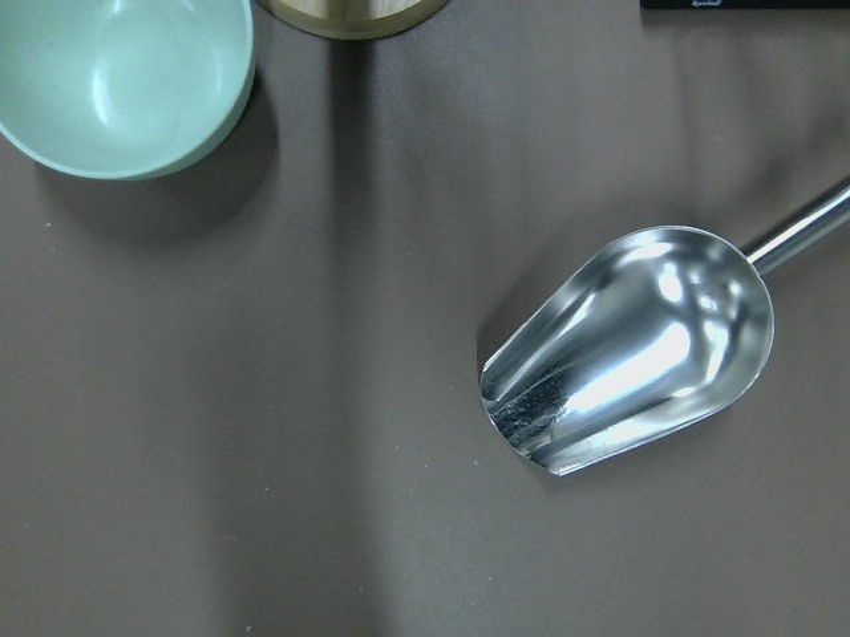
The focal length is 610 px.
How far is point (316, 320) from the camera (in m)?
0.339
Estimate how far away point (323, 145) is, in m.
0.342
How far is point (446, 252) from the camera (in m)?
0.340
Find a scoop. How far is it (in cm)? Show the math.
Position in the image: (624, 352)
Edges: (636, 231), (721, 409)
Apparent size = √((721 - 636)² + (409 - 231)²) = 197 px
True size ≈ 9.8 cm
Distance = focal length × true size / apparent size = 610 × 9.8 / 197 = 30.3 cm
